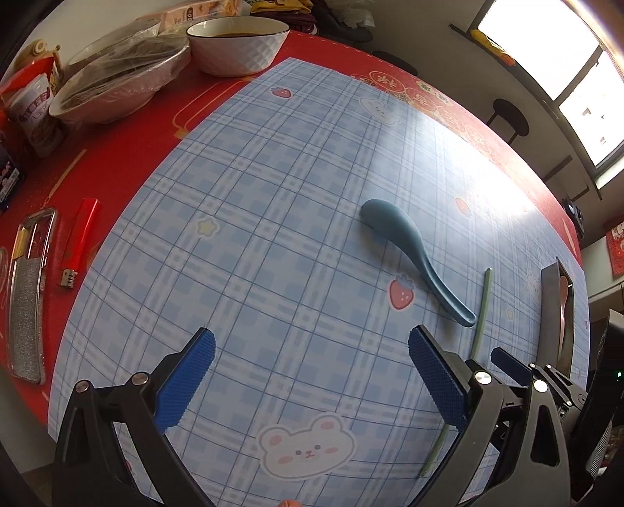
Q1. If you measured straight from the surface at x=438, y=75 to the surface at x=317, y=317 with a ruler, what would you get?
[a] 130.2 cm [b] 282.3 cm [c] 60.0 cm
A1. [a] 130.2 cm

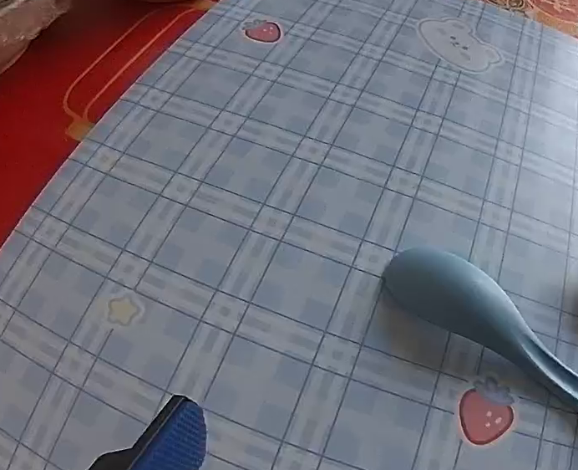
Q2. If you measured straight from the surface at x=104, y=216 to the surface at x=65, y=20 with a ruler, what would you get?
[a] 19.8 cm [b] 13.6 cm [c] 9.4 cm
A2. [a] 19.8 cm

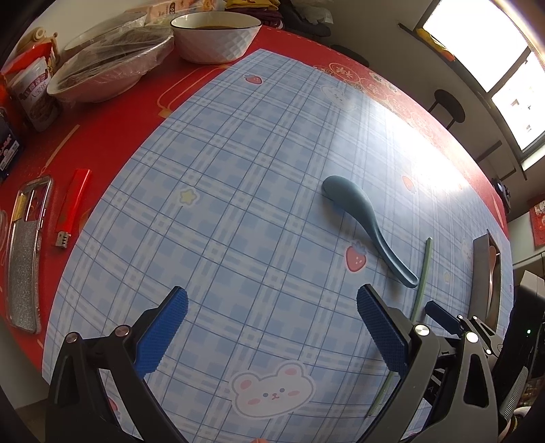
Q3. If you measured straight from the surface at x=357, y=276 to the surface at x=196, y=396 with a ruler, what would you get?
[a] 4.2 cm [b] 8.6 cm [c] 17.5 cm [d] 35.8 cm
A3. [c] 17.5 cm

